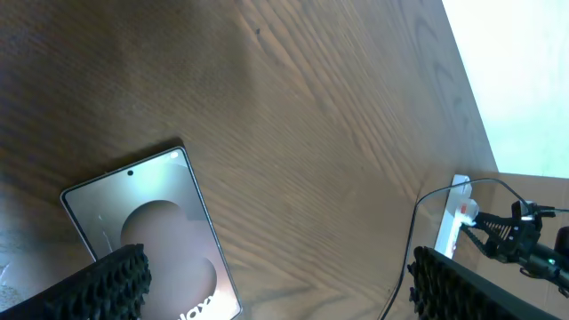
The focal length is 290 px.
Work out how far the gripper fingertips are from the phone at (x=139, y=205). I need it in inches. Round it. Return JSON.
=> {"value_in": 5}
